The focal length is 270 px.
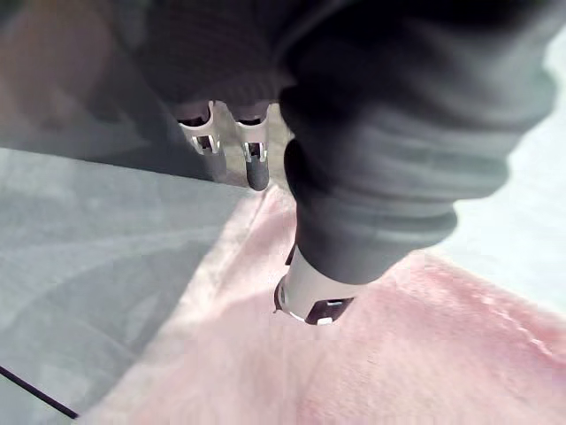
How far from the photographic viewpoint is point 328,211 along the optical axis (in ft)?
0.22

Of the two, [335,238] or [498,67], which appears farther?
[335,238]

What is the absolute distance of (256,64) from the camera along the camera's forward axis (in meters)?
0.08

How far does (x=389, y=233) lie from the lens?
0.07 metres

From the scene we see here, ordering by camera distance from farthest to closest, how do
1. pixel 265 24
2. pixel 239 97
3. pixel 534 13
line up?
pixel 239 97 > pixel 265 24 > pixel 534 13

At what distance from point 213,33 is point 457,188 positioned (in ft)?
0.27

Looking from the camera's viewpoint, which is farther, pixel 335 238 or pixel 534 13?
pixel 335 238

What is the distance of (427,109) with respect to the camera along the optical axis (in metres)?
0.05

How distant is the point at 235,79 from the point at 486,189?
8.5cm

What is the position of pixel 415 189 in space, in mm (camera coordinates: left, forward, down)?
(-29, 61, -7)

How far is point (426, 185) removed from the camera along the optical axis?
0.06 m

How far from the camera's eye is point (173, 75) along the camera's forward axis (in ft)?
0.34

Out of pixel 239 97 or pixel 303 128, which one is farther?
pixel 239 97

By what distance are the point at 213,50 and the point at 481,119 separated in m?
0.08

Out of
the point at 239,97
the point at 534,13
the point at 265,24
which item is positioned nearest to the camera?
the point at 534,13

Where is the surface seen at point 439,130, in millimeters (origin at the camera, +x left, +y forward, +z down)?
(-30, 53, -18)

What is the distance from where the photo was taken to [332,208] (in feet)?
0.22

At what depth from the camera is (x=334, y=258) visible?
7.8 cm

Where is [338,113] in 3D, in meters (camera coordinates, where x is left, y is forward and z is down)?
(-0.010, 0.053, -0.021)

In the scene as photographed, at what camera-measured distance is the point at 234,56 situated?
0.08 metres

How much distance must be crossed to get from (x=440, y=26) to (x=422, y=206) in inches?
1.42

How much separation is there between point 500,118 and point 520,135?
0.01 meters
